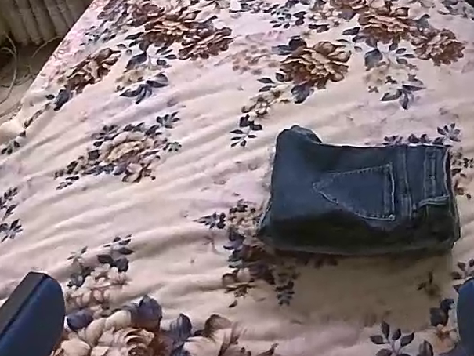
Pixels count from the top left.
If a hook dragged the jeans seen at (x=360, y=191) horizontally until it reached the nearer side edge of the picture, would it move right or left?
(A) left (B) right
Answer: (B)
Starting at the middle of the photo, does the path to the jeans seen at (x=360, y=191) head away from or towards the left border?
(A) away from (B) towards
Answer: (A)
